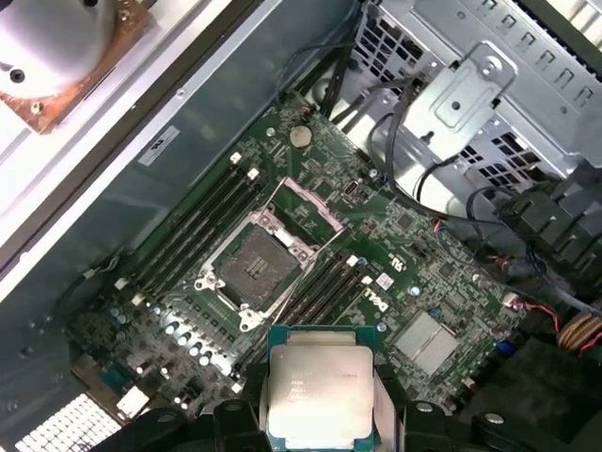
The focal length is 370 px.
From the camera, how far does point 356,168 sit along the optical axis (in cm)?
34.2

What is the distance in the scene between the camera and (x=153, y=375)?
333 millimetres

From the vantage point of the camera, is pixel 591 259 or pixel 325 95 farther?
pixel 325 95

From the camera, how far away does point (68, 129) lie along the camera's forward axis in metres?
0.358

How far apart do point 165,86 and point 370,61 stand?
21.4 cm

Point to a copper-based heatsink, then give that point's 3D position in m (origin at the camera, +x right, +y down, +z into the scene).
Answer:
[56,48], at (-0.201, -0.150, 0.306)

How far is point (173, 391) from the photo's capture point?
33.3cm

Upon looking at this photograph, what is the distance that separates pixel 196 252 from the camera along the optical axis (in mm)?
333

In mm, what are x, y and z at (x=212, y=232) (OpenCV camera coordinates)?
(-78, 2, 336)

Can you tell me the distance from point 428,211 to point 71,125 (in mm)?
348

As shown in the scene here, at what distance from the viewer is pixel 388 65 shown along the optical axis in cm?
32.1

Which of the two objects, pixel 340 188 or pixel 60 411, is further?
pixel 340 188

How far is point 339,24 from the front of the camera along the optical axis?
1.099 feet

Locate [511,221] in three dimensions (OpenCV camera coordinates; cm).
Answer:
(16.3, -0.6, 28.6)

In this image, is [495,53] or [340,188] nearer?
[495,53]

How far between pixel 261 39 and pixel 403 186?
0.197m

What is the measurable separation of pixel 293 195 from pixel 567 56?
23.1cm

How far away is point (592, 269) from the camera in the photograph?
271 millimetres
